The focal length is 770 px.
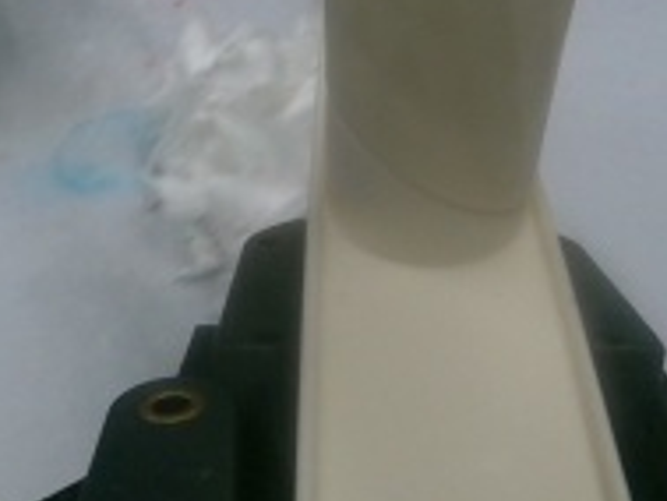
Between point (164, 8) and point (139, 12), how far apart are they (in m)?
0.011

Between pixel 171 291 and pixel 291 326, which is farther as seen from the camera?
pixel 171 291

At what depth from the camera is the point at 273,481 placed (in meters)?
0.075

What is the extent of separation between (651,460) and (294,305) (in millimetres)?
42

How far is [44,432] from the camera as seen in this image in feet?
0.654

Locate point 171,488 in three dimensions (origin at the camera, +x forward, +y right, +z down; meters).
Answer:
(0.062, -0.013, 0.019)

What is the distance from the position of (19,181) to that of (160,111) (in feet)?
0.187

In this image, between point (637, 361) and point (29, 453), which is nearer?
point (637, 361)

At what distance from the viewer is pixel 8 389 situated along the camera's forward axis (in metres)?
0.207

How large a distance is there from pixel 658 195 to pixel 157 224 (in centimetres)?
17.1

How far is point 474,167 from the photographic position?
8.7 cm

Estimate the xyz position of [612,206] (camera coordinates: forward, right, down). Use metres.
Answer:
(0.261, 0.095, -0.015)

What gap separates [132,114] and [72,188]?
42 millimetres

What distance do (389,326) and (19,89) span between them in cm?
25.5

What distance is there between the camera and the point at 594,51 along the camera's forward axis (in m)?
0.323

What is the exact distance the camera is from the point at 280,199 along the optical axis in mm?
257

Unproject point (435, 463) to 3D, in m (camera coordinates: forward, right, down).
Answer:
(0.071, 0.010, 0.020)

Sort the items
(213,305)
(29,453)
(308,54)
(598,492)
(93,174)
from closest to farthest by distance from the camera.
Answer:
(598,492) < (29,453) < (213,305) < (93,174) < (308,54)

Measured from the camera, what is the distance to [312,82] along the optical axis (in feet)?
0.978

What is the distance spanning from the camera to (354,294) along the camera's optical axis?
0.282 ft

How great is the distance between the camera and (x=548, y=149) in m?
0.279

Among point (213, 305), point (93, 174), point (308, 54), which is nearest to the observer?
point (213, 305)

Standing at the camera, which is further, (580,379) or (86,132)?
(86,132)
